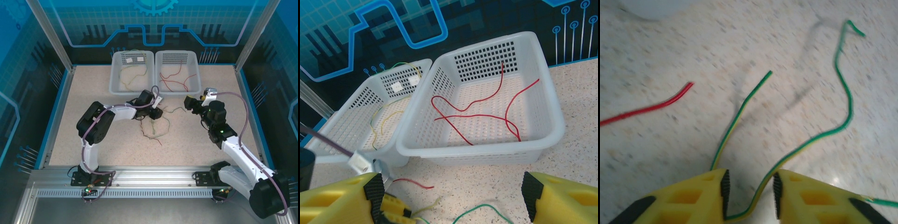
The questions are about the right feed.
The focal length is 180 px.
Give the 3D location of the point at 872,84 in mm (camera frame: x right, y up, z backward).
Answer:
(104, 23, -151)

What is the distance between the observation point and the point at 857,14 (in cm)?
16.6

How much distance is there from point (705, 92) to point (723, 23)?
0.054 m

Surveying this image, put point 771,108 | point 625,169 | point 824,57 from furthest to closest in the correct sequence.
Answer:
point 824,57
point 771,108
point 625,169

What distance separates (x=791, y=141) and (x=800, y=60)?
6.3cm

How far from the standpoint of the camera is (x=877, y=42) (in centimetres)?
16.4

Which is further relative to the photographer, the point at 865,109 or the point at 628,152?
the point at 865,109

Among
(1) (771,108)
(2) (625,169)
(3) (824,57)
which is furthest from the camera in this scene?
(3) (824,57)

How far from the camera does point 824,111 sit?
134mm

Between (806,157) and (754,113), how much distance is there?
0.154ft

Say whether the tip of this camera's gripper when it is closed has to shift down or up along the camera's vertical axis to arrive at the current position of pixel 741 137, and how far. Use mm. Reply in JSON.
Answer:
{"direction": "up", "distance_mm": 18}

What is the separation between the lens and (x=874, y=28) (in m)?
0.167

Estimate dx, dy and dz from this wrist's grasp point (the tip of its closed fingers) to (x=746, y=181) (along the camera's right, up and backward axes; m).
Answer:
(-0.003, -0.008, -0.017)

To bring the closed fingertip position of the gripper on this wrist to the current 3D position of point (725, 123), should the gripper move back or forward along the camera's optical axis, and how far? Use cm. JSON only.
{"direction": "forward", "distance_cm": 2.2}

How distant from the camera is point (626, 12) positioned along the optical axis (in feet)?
0.381

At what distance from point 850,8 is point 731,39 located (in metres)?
0.121

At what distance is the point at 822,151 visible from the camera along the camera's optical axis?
126 mm

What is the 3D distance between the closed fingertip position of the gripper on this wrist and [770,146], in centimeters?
3.1

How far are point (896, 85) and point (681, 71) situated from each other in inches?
6.96

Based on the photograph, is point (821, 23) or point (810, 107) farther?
point (821, 23)

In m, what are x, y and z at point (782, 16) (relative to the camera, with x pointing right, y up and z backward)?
(0.027, 0.077, -0.145)

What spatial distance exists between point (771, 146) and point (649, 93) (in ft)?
0.270

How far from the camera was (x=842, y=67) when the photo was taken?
0.148 m

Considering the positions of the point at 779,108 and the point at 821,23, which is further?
the point at 821,23

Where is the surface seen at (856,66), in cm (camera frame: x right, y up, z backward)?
(9.0, 3.8, -15.1)

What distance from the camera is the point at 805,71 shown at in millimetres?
138

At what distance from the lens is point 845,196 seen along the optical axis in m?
0.064
